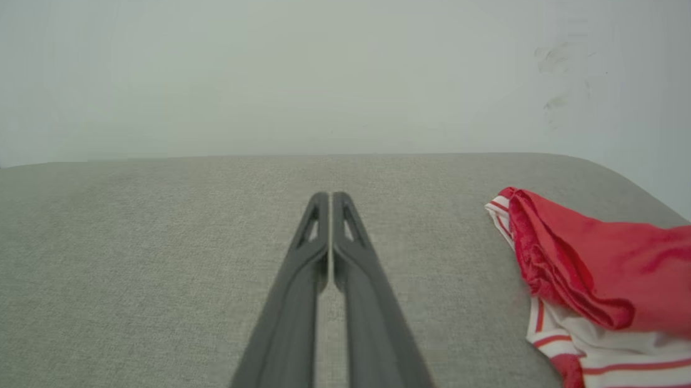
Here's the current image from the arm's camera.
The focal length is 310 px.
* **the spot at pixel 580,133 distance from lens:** 62.6 cm.
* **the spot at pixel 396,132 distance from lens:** 64.7 cm.
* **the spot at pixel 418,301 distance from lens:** 23.1 cm.
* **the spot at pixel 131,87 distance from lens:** 62.7 cm.
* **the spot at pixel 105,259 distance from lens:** 26.8 cm.
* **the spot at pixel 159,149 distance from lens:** 70.2 cm.
